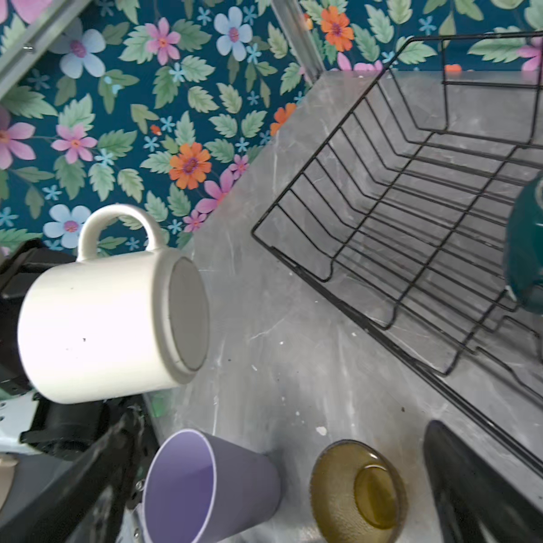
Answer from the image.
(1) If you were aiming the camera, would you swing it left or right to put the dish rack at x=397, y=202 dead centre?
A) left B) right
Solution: B
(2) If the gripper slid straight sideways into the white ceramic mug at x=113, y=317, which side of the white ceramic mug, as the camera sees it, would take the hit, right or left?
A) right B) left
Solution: A
